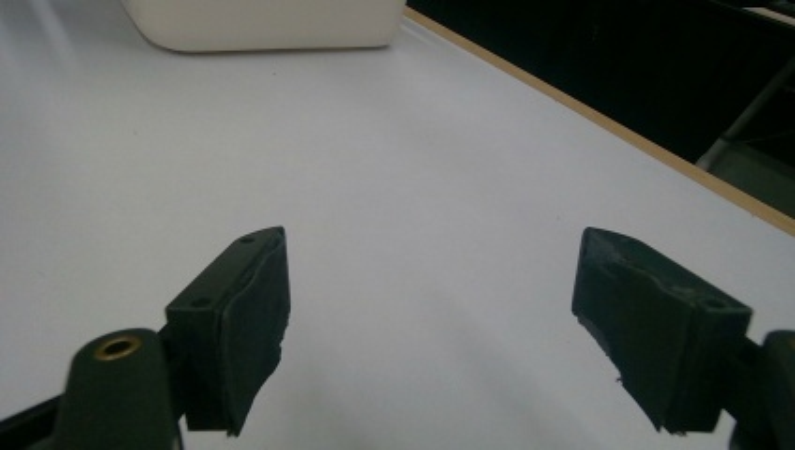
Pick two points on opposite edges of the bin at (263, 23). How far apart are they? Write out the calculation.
Physical size ≈ 22.9 cm
Edge pixels: (137, 26), (398, 26)
Size in pixels = 398 − 137 = 261 px
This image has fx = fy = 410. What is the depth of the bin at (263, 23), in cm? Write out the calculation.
Distance from the camera = focal length × physical size / size in pixels = 410 × 22.9 / 261 = 36.0 cm
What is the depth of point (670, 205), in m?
0.313
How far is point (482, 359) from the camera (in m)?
0.175
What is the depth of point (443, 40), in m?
0.497
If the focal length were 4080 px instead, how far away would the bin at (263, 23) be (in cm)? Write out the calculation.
Distance from the camera = focal length × physical size / size in pixels = 4080 × 22.9 / 261 = 358.0 cm
